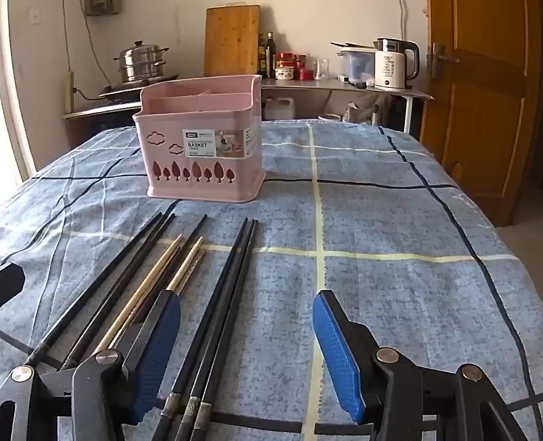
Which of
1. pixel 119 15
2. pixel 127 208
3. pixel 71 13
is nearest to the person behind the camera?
pixel 127 208

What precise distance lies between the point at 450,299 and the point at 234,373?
0.17 m

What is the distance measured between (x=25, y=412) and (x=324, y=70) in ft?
5.45

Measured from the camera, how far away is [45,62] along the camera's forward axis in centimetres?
103.6

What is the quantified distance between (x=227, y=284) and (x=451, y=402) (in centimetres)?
19.2

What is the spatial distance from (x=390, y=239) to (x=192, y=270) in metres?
0.18

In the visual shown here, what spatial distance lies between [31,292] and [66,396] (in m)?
0.23

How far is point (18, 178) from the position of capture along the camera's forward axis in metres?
1.10

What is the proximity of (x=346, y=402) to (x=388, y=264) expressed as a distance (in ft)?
0.64

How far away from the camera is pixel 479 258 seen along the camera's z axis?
0.24 meters

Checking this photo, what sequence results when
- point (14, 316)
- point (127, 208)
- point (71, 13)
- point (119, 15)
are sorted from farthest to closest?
point (119, 15)
point (71, 13)
point (127, 208)
point (14, 316)

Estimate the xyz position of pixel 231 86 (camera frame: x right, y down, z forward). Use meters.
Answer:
(-0.050, -0.175, 0.366)

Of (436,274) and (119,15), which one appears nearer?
(436,274)

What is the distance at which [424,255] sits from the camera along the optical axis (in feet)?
0.84

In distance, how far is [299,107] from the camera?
5.248ft

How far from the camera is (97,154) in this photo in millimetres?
531

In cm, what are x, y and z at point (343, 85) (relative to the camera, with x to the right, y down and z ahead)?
(34.1, -61.9, 126.6)

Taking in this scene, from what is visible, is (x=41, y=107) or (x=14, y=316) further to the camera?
(x=41, y=107)

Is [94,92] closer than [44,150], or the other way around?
[44,150]

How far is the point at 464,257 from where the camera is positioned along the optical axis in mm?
248

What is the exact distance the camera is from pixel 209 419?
0.14 metres

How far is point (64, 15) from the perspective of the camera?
1.05 m

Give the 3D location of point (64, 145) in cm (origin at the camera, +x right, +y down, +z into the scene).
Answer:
(-109.6, -40.5, 129.9)
